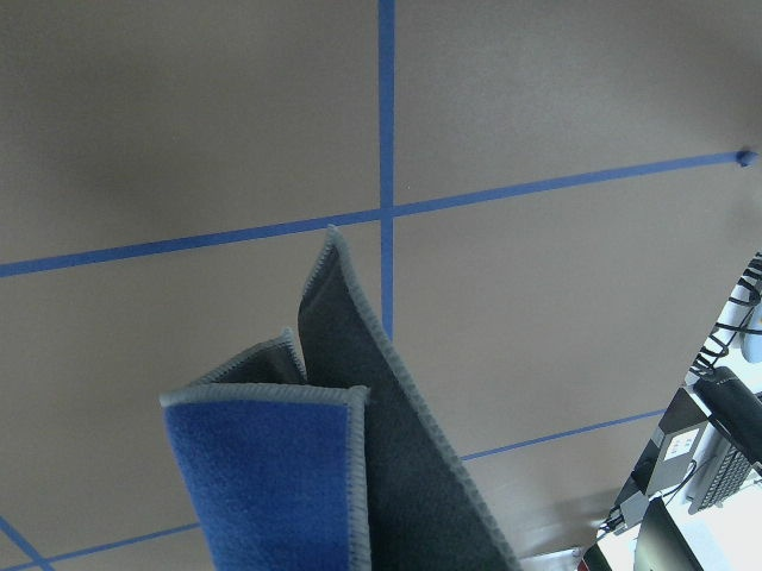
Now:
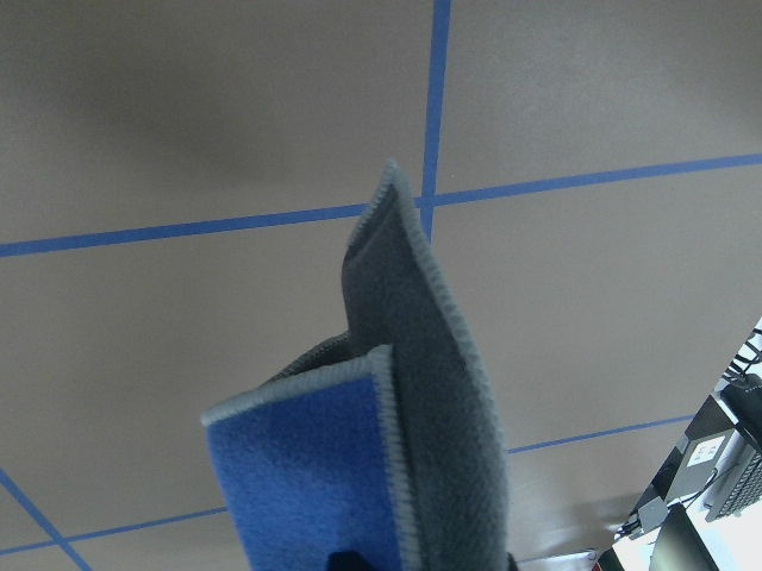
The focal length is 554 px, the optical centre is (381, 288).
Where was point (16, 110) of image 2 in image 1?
out of view
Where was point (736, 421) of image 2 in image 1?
[709, 414]
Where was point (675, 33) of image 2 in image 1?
[614, 45]
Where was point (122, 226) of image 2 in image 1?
[85, 248]
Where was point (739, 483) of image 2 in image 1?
[719, 474]
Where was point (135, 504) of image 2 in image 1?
[115, 522]
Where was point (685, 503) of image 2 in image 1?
[665, 497]
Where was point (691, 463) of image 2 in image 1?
[668, 456]
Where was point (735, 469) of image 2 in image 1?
[713, 460]
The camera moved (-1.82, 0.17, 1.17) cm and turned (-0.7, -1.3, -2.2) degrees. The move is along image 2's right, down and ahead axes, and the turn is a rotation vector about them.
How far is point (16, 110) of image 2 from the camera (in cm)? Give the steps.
Same point in image 1: out of view, so can't triangulate
Depth ≈ 30.3 cm
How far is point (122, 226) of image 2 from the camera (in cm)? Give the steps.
Same point in image 1: (85, 248)
Lens distortion: small
Corrected for the turn = (85, 248) rotated by (0.7, 1.3, 2.2) degrees = (103, 231)
Disparity in x = 103 - 122 = -19 px
Pixels from centre = 103 - 381 = -278 px
Depth = (focal length × move right - pixels from centre × move ahead) / disparity = (554 × (-1.82) - (-278) × 1.17) / (-19) = (-1008.28 - (-325.26)) / (-19) = -683.02 / (-19) = 35.9 cm
